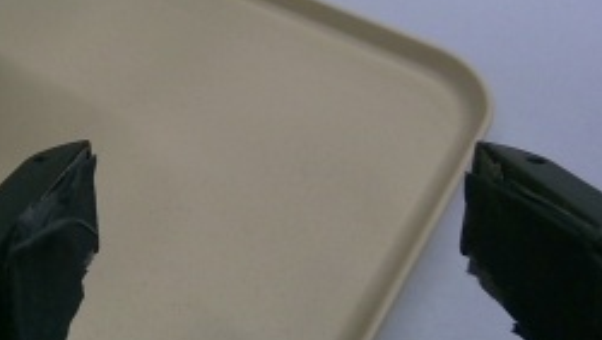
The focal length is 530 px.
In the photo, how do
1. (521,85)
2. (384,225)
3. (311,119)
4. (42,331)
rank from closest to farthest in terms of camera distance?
1. (42,331)
2. (384,225)
3. (311,119)
4. (521,85)

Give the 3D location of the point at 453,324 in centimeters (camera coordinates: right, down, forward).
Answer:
(4.9, 5.0, 18.1)

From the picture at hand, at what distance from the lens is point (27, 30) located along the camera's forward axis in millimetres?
245

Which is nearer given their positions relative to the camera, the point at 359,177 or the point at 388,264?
the point at 388,264

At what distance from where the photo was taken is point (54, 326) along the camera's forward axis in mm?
75

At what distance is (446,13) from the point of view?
0.278m

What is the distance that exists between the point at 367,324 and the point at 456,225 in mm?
58

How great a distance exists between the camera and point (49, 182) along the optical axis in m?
0.077

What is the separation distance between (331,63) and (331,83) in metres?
0.012

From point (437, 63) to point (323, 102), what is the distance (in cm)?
5.4

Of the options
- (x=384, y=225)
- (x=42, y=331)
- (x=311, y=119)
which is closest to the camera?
(x=42, y=331)

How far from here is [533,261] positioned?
0.086 meters

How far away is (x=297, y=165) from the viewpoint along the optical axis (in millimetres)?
210

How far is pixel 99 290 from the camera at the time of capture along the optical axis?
0.569 ft

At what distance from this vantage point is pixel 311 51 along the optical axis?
0.812ft

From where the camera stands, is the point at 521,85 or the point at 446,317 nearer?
the point at 446,317

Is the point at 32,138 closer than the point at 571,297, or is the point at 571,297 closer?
the point at 571,297

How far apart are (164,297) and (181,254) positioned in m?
0.017

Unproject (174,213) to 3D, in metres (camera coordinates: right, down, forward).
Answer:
(-0.048, 0.016, 0.193)

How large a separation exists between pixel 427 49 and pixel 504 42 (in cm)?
5.2

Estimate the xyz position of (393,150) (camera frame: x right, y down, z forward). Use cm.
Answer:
(3.7, -0.8, 21.7)

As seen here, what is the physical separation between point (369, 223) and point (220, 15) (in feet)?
0.434

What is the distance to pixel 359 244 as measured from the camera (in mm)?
192
